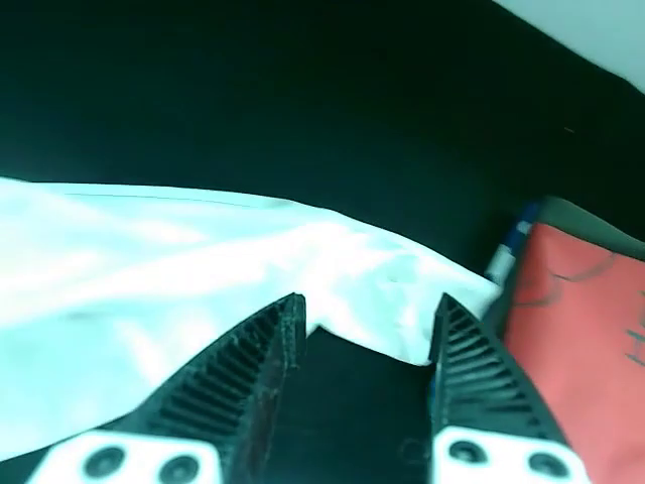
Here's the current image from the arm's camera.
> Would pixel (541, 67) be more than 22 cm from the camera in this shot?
Yes
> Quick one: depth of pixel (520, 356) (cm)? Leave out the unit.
20.9
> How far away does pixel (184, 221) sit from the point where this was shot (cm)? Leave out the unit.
23.7
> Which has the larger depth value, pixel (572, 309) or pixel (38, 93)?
pixel (38, 93)
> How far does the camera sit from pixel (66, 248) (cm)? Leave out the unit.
22.3
